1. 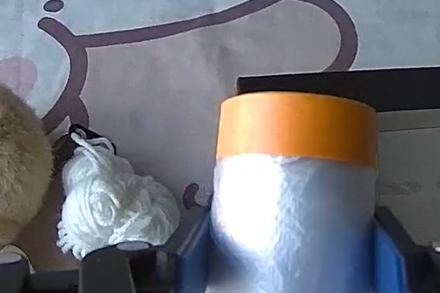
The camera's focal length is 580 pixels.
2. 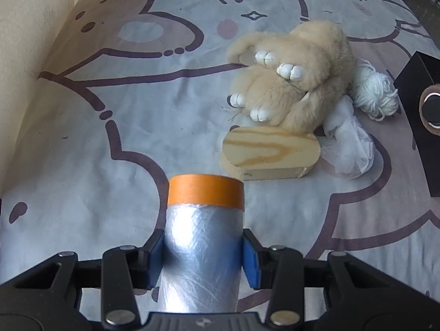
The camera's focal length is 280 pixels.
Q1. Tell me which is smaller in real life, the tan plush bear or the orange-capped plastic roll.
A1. orange-capped plastic roll

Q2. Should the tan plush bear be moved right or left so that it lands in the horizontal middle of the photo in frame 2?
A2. left

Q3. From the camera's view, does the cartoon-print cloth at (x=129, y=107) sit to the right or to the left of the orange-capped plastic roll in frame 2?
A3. left

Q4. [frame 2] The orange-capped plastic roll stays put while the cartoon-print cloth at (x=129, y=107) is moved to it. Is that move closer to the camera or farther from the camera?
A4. closer

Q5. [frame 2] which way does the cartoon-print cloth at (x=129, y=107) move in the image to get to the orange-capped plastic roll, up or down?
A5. down

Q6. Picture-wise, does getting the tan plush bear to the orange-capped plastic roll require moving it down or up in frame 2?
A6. down

